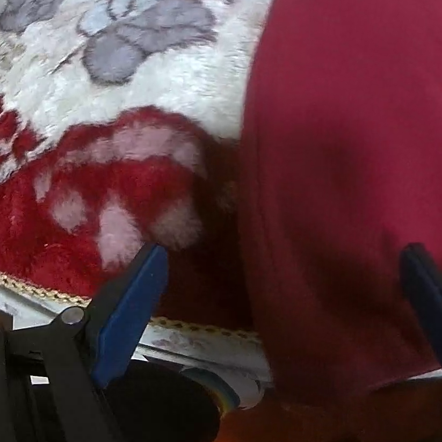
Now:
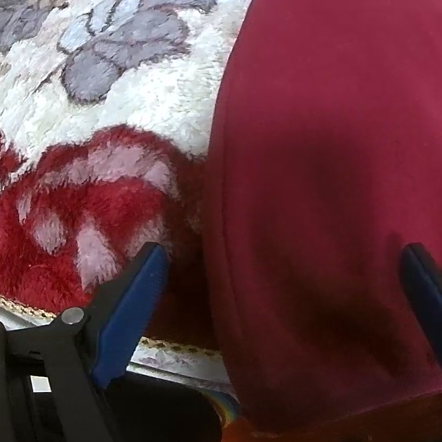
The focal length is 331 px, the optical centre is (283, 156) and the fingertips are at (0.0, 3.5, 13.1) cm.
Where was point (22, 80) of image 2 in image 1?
[39, 61]
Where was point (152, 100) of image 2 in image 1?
[180, 83]
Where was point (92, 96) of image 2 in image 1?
[115, 78]
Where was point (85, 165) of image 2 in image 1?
[109, 144]
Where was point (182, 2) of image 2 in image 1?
out of view
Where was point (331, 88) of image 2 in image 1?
[351, 82]
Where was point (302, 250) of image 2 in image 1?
[328, 232]
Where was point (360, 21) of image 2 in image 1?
[376, 19]
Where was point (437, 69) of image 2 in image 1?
out of view
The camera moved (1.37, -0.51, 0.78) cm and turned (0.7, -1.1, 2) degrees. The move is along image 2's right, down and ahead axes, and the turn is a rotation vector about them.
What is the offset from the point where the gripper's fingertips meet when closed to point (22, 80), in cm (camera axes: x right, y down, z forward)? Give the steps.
Match in image 1: (39, 61)
Lens distortion: too large to triangulate
Estimated depth ≈ 17.1 cm
Right of the camera ≈ -18.0 cm
Down from the camera ≈ -5.2 cm
From the fingertips = (right, down, depth) − fingertips = (-18.0, -5.2, 17.1) − (0.0, 3.5, 13.1) = (-18.0, -8.7, 4.0) cm
Between the fingers? no
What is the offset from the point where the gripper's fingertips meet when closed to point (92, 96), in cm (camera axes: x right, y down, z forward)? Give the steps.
Match in image 1: (115, 78)
Lens distortion: too large to triangulate
Estimated depth ≈ 15.5 cm
Right of the camera ≈ -10.3 cm
Down from the camera ≈ -3.2 cm
From the fingertips = (right, down, depth) − fingertips = (-10.3, -3.2, 15.5) − (0.0, 3.5, 13.1) = (-10.3, -6.7, 2.4) cm
Between the fingers? no
